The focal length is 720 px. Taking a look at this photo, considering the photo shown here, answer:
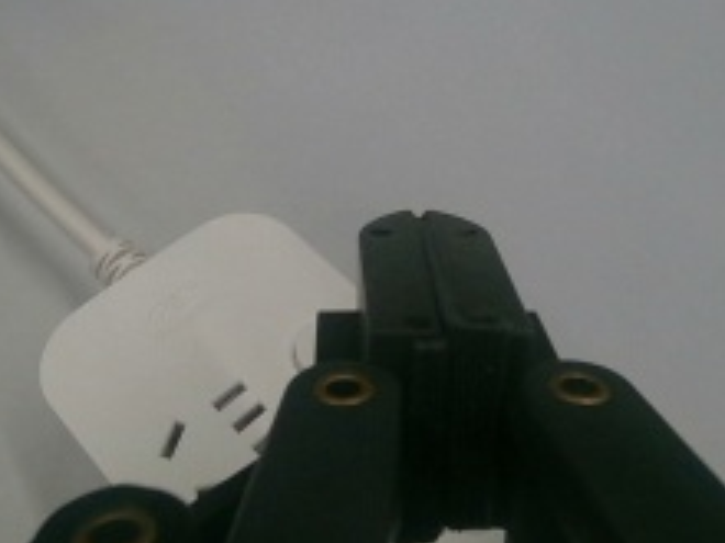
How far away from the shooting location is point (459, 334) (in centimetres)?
7.4

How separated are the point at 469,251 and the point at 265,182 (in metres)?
0.145

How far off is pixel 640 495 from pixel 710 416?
0.156 metres

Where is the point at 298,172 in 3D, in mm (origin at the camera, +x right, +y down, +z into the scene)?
(-21, -32, 228)

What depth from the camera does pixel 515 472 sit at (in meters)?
0.072

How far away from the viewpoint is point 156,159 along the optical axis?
0.225 m

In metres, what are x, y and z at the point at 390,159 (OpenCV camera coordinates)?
(0.009, -0.037, 0.234)

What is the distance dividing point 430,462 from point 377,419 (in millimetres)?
14

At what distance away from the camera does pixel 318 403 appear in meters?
0.068

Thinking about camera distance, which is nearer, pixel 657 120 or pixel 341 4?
pixel 657 120

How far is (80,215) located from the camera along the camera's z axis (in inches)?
7.35

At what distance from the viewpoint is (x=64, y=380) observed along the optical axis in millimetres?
151

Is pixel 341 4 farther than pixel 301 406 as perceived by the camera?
Yes

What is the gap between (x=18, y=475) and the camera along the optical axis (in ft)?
0.554

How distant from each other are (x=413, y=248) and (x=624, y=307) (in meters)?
0.139

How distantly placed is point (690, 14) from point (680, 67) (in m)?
0.037

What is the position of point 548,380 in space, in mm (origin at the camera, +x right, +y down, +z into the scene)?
(18, 10, 70)

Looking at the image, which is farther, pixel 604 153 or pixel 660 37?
pixel 660 37

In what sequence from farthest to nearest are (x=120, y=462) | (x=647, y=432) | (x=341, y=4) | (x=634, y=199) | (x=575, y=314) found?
(x=341, y=4) → (x=634, y=199) → (x=575, y=314) → (x=120, y=462) → (x=647, y=432)

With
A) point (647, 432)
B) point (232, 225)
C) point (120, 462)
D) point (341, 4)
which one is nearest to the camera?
point (647, 432)

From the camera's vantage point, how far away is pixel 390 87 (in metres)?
0.253

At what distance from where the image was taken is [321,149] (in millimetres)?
234

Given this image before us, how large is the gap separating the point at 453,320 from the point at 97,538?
39 mm
